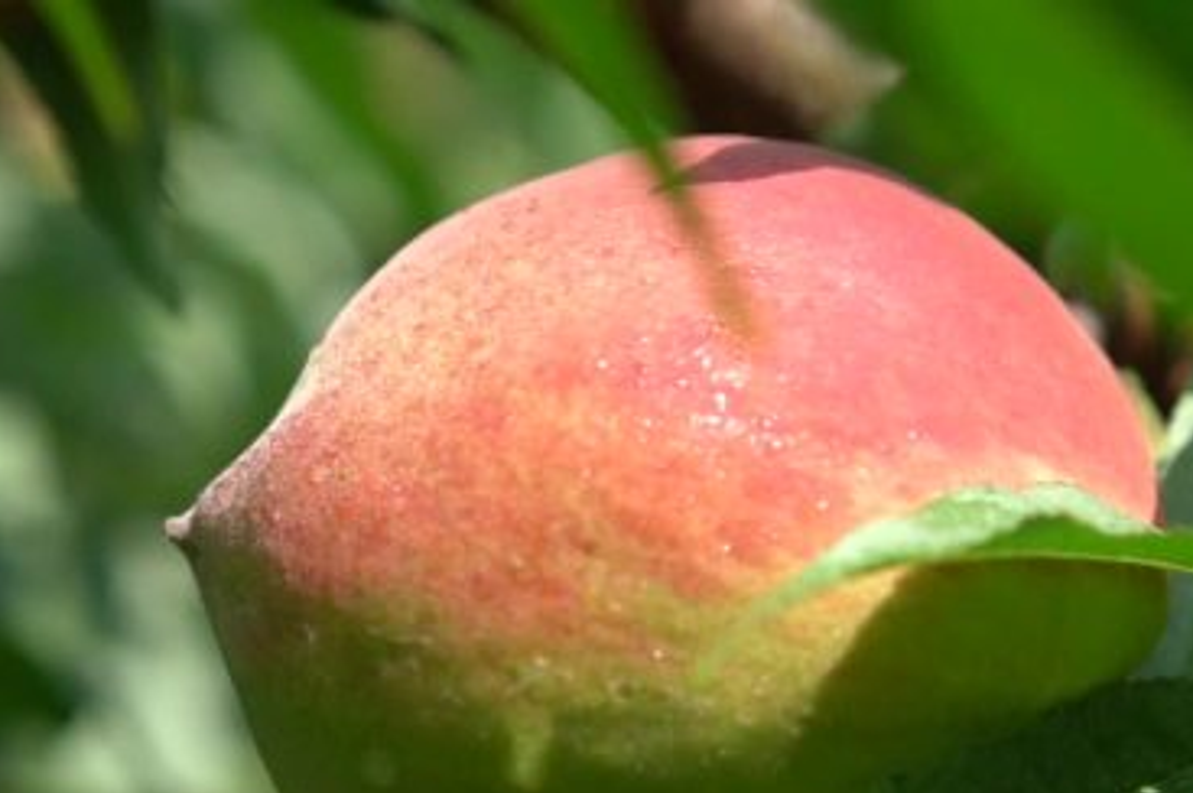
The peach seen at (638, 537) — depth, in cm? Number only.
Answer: 36.1
